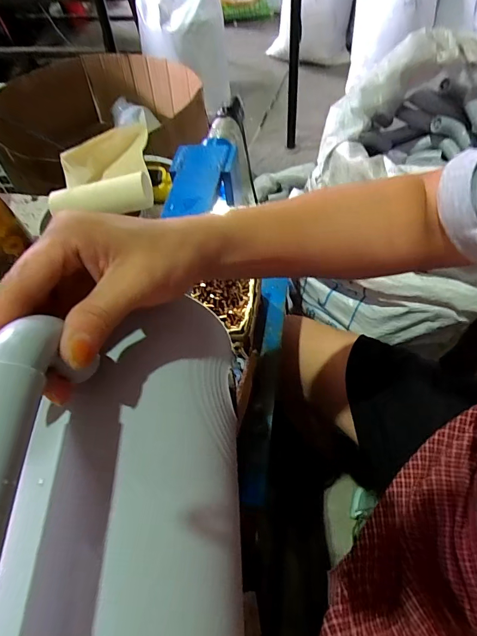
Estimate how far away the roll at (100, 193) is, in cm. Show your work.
Edge pixels: (50, 212), (152, 189)
True size ~ 15.4 cm
Apparent size = sqrt((152 - 50)**2 + (212 - 189)**2) = 105 px
Focal length ~ 390 px
Distance = focal length * true size / apparent size = 390 * 15.4 / 105 = 57.2 cm
